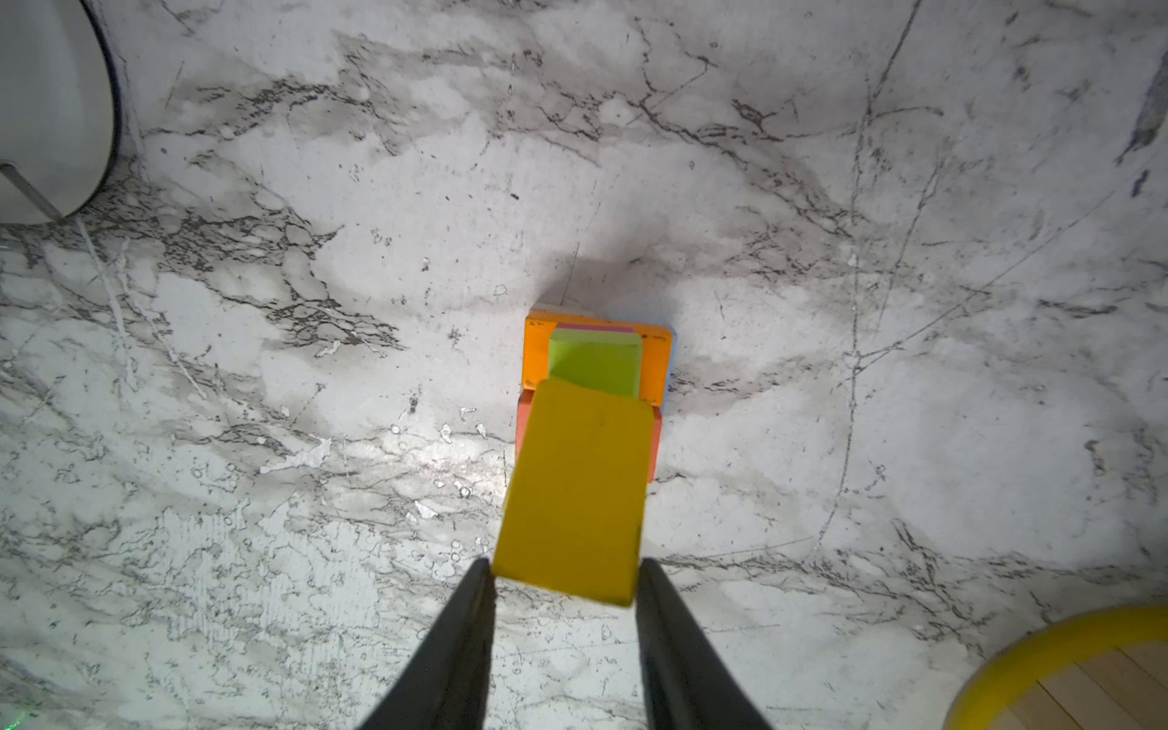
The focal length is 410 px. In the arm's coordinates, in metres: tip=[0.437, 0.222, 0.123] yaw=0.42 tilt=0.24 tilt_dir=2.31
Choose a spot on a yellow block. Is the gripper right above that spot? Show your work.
Yellow block: at (573, 508)
Where the gripper would land: (580, 407)
Error right in the picture ≈ 0.002 m
Error up in the picture ≈ 0.019 m (measured parallel to the ground, though from here the point appears below the landing spot)
Picture right, in the arm's axes = (cos(yaw), sin(yaw)) = (cos(0.42), sin(0.42)) = (0.913, 0.408)
Picture up, in the arm's axes = (-sin(yaw), cos(yaw)) = (-0.408, 0.913)
Move = error right · picture right + error up · picture up = 0.002 · (0.913, 0.408) + 0.019 · (-0.408, 0.913) = (-0.006, 0.018) m
Target = tip + move = (0.437, 0.222) + (-0.006, 0.018) = (0.431, 0.240) m
Length of the move = √((-0.006)² + 0.018²) = 0.019 m
Lined up (within 0.02 m)? 0.019 < 0.02, so yes
